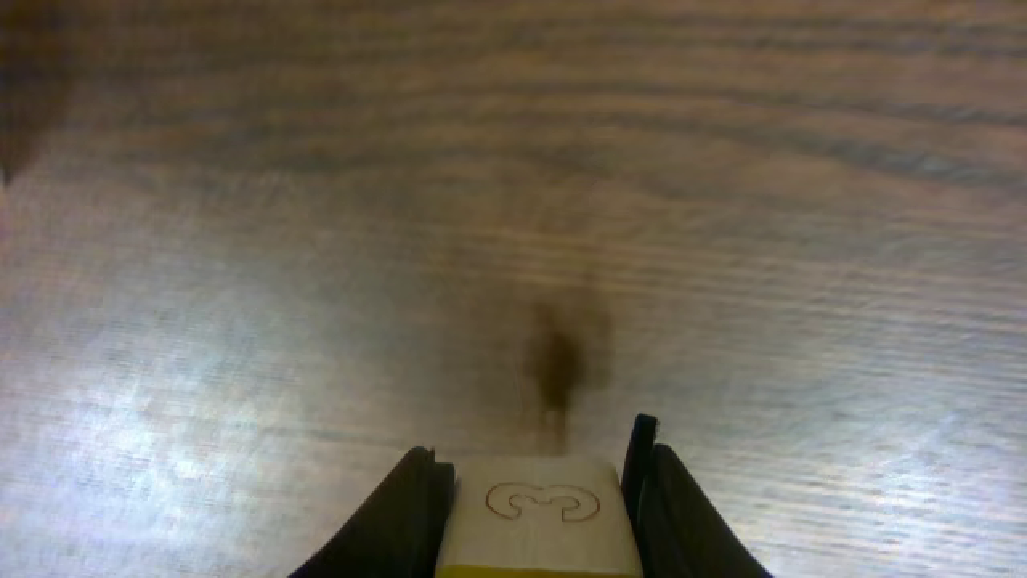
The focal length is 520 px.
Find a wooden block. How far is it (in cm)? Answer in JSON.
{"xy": [536, 524], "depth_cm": 8.3}
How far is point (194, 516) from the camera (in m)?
0.134
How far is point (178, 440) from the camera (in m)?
0.129
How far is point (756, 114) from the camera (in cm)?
9.8
